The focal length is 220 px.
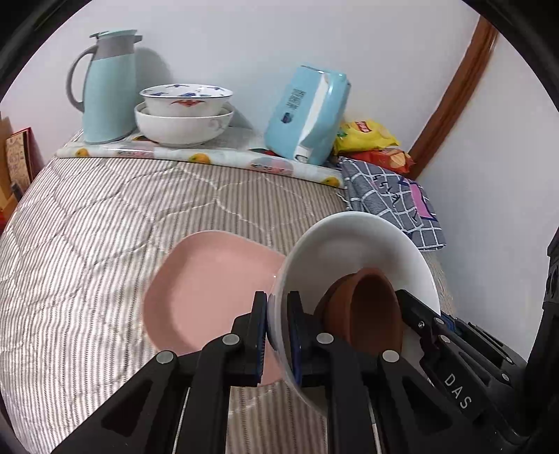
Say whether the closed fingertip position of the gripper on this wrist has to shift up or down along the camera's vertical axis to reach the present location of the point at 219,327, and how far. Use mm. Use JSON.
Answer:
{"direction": "down", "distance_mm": 44}

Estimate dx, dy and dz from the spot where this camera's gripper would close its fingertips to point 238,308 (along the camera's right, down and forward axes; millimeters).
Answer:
(-37, 31, 74)

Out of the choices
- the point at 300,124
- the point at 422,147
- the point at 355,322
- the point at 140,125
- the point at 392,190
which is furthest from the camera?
the point at 422,147

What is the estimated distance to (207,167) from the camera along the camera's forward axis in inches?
13.13

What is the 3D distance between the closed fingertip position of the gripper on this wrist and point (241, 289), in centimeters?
9.5

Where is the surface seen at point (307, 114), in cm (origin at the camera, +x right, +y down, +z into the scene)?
(5.6, -22.8, 33.0)

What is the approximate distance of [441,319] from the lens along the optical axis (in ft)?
0.321

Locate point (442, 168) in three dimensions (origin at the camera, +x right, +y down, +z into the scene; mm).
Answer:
(516, -233, 491)

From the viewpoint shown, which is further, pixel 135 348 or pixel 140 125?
pixel 140 125

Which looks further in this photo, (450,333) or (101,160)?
(101,160)

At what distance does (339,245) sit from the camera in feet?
0.453

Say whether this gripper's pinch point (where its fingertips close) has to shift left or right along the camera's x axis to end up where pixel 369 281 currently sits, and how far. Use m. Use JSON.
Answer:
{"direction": "right", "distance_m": 0.057}

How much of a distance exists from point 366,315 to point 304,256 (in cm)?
5.8

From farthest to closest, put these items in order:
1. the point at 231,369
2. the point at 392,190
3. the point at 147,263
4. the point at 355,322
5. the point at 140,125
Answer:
the point at 392,190 → the point at 140,125 → the point at 147,263 → the point at 355,322 → the point at 231,369

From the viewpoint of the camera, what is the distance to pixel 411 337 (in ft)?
0.391

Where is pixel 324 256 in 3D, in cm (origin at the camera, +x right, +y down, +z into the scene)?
(3.1, 0.9, 13.5)

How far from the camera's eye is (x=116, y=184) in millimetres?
255

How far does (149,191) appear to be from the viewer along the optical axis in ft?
0.880

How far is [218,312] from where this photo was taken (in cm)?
19.5

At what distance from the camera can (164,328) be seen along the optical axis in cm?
15.4

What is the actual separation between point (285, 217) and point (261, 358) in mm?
262

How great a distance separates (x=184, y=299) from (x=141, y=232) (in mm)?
111

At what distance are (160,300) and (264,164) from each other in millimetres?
274

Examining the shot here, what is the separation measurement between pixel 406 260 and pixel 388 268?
16mm

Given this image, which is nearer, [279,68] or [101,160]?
[101,160]

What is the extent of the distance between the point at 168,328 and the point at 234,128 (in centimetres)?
45.3

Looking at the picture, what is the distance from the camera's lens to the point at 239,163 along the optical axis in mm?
342
